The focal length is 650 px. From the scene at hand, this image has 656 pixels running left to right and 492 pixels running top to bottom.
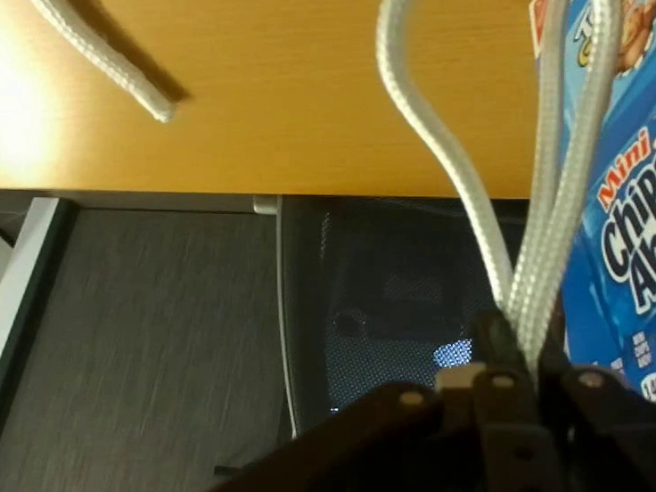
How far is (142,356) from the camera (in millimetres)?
2295

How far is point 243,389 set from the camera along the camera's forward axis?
216.5 cm

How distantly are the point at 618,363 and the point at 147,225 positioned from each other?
2.503m

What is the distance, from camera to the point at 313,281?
20.88 inches

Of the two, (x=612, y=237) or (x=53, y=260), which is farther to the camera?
(x=53, y=260)

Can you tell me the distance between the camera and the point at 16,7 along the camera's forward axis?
388 millimetres

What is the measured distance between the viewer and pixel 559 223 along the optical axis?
0.148 meters

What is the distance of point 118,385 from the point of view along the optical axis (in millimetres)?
2261

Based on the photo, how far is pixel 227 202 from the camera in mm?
2469

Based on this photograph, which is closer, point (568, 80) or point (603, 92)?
point (603, 92)

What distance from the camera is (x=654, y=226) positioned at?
0.623 ft

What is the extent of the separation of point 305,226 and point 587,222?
32.0cm

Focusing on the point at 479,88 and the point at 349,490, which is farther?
the point at 479,88

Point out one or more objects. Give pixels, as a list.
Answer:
- separate white rope [540, 285]

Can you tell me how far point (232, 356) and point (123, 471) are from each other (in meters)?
0.480

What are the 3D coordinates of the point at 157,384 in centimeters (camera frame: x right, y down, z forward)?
(-56.4, 46.4, 223.4)

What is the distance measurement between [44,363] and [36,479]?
0.397 metres

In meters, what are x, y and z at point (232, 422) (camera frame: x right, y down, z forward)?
(-0.303, 0.568, 2.118)
